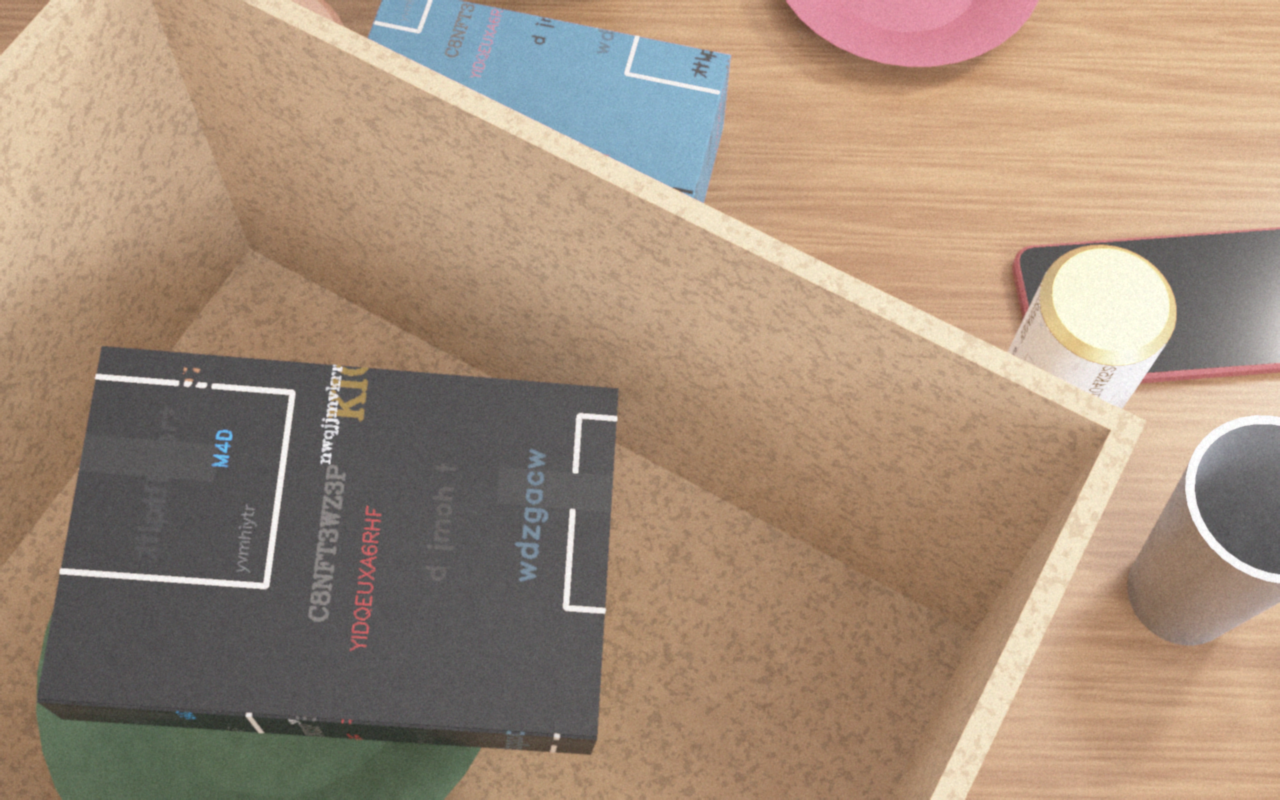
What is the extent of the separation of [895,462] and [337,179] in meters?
0.252

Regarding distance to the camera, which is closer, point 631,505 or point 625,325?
point 625,325

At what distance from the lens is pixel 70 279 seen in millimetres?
659

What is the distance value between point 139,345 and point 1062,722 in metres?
0.438

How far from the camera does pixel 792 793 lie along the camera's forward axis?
2.232ft

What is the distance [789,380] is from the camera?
603 millimetres

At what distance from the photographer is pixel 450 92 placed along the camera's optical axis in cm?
56.5

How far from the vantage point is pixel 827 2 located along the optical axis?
2.777 feet

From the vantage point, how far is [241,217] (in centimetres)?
75.8

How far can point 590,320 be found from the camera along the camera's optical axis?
651mm

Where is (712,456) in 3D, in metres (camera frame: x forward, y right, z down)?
(0.701, 0.031, 0.024)

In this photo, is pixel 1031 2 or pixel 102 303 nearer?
pixel 102 303

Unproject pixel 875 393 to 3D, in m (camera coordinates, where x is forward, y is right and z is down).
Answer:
(0.576, 0.083, -0.002)

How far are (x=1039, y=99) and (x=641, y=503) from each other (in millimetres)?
302

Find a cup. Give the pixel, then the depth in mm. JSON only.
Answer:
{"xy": [1239, 516], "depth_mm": 693}

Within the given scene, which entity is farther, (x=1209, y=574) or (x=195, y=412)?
(x=1209, y=574)

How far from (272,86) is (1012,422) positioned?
305 millimetres

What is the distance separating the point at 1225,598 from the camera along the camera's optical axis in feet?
2.095
